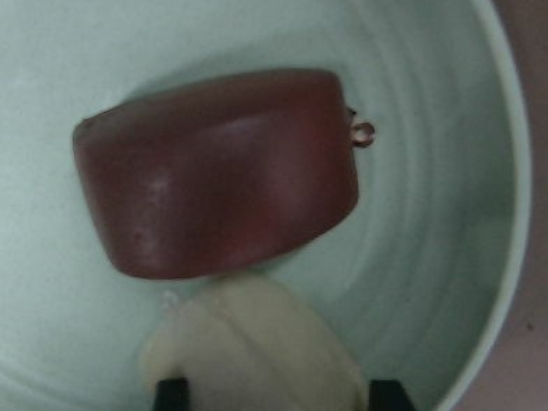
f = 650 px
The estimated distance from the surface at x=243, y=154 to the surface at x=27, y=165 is 0.074 metres.
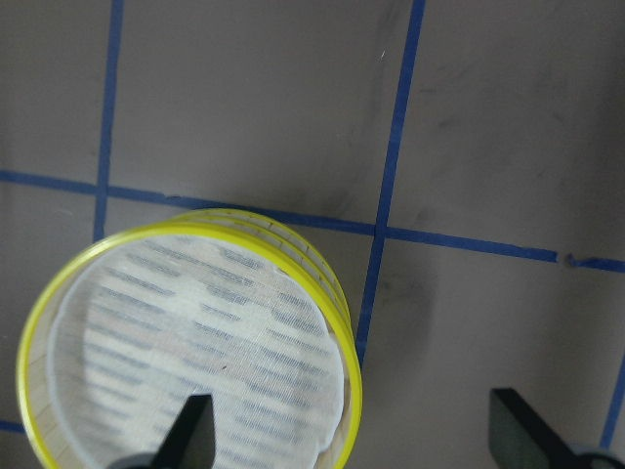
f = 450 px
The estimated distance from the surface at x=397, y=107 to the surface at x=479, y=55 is 0.077 metres.
